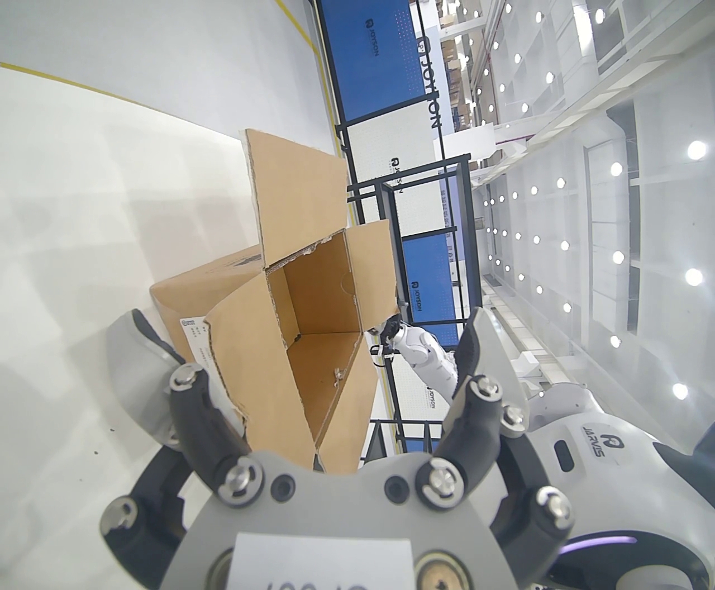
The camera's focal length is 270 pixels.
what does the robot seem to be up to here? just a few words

handling an open cardboard box

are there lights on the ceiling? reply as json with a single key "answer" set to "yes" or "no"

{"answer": "yes"}

Along the viewing direction, how far away is point (477, 144)? Don't use digits.

Three hundred ninety-nine centimetres

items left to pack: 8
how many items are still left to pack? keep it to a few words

8 items

Find the depth of the box @ (312, 312). Don't use digits.

Sixty-one centimetres

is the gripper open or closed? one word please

open

Find the depth of point (631, 361). Don't use digits.

Three hundred sixty-five centimetres

How far away does point (401, 432) sit from the point where this was shot? Don't use digits.

Three hundred forty-eight centimetres

